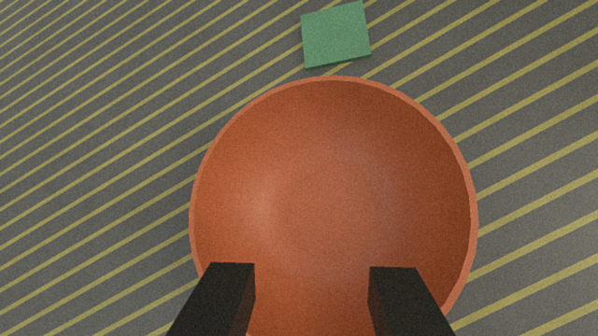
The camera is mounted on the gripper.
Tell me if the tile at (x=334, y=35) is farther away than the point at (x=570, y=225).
Yes.
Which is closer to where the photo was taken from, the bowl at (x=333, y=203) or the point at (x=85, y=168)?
bowl at (x=333, y=203)
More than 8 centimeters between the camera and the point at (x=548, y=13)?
Yes.
